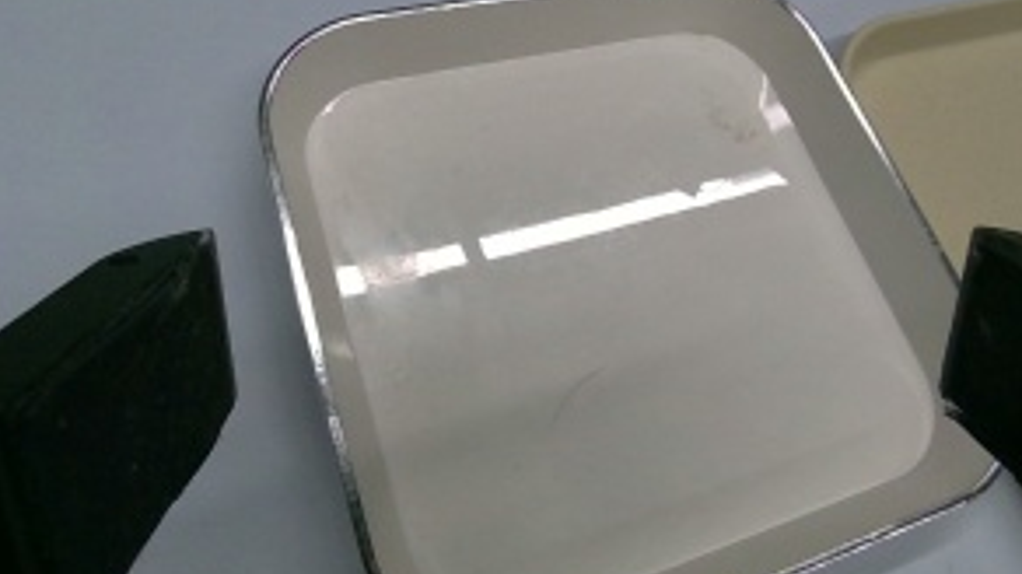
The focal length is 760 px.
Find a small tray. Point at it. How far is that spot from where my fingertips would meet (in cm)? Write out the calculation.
Where the fingertips would meet: pixel (604, 306), depth ≈ 11.4 cm
Small tray: pixel (624, 278), depth ≈ 18.9 cm
Ahead = object depth − fingertip depth = 18.9 − 11.4 = 7.5 cm
Right of the fingertips ≈ 1.1 cm
Down from the fingertips ≈ -0.2 cm
Straight-line distance = √(ahead² + right² + down²) = √(7.5² + 1.1² + (-0.2)²) = 7.6 cm
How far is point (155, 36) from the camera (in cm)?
19.4
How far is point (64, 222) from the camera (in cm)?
17.1
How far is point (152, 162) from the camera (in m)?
0.181
